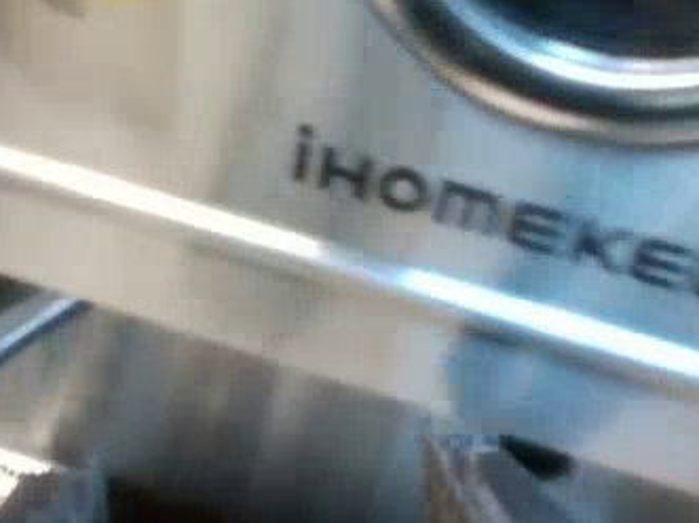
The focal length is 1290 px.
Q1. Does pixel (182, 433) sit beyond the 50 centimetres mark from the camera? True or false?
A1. False

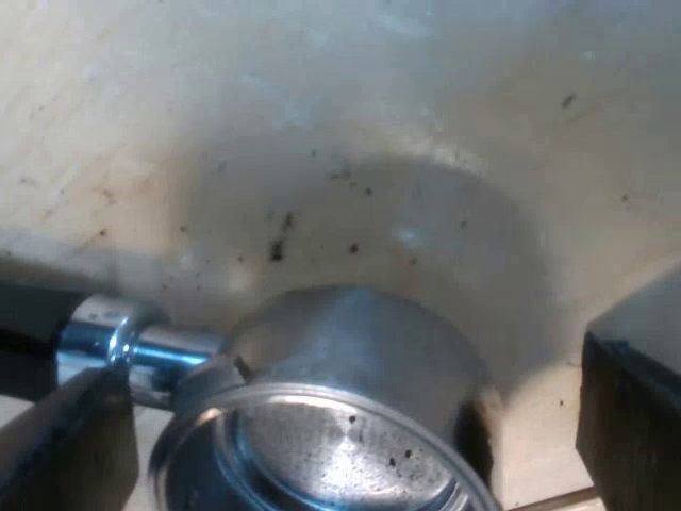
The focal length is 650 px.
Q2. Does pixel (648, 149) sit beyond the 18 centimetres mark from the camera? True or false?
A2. False

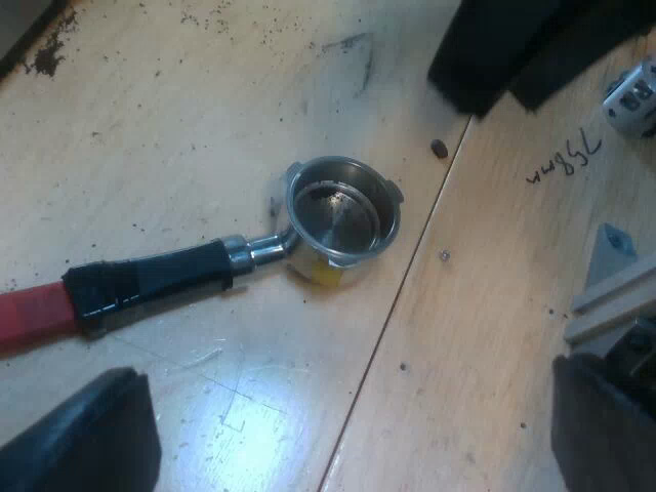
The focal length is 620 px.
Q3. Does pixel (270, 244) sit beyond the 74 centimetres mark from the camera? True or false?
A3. False

